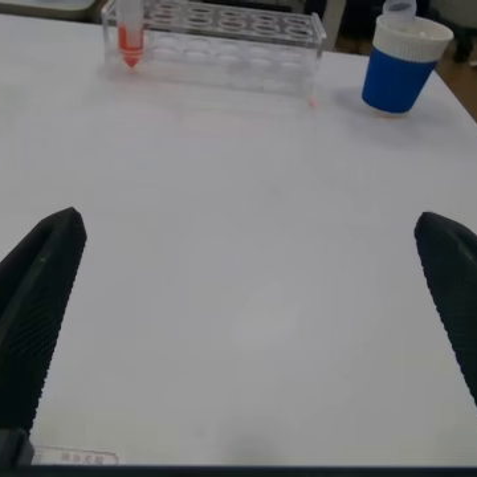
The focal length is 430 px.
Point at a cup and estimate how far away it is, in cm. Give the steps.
Location: (411, 47)
Edges: (370, 58), (432, 71)
Apparent span = sqrt((432 - 370)**2 + (71 - 58)**2) = 63 px
Real span ~ 6.7 cm
Depth = focal length * real span / apparent span = 430 * 6.7 / 63 = 45.7 cm
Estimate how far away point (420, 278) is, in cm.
31.7
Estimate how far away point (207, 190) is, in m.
0.370
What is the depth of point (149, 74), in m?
0.519
